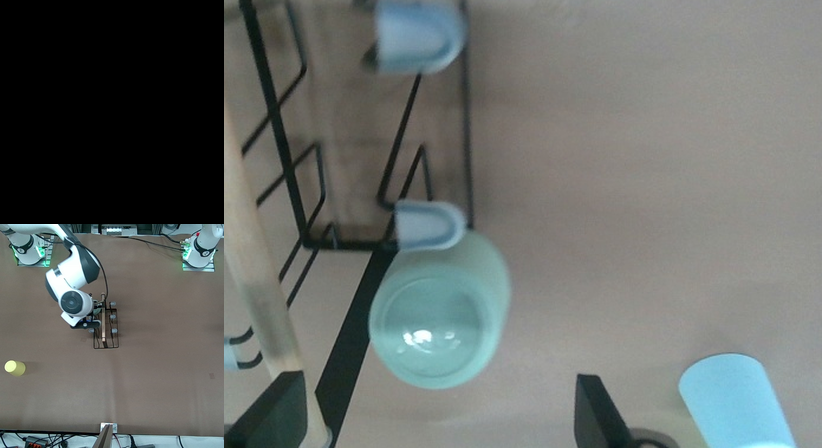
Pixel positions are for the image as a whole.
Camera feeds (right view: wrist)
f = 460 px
Operator: Looking at the fingertips, which is closer: the mint green cup at x=440, y=311 or the light blue cup at x=739, y=415?
1) the mint green cup
2) the light blue cup
Robot: 1) the mint green cup
Operator: Looking down the gripper's axis, how far ahead of the tips is the bare grey-tipped peg at x=430, y=224?
Robot: 10 mm
Operator: So if I just push forward from here, do I pass within 30 mm of the bare grey-tipped peg at x=430, y=224?
1) Yes
2) No
Robot: 2) No
